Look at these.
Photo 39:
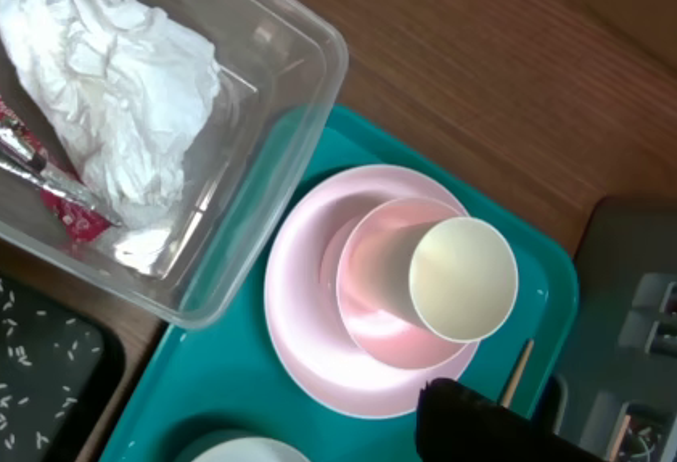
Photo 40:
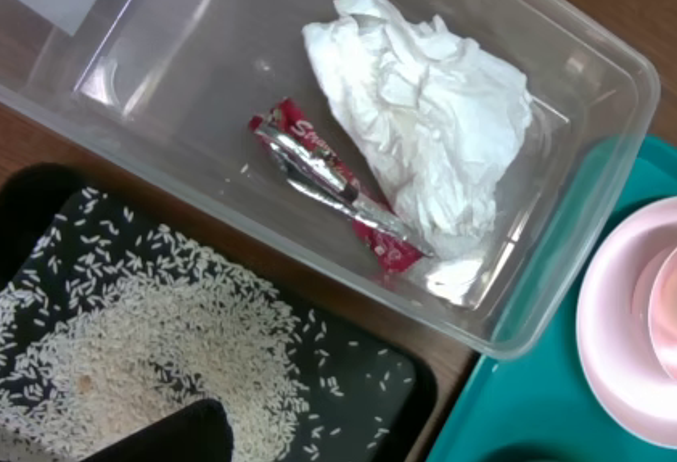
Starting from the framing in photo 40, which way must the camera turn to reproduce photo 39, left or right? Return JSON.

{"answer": "right"}

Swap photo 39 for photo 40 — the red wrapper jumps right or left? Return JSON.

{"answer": "right"}

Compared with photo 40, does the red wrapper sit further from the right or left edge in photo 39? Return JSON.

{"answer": "right"}

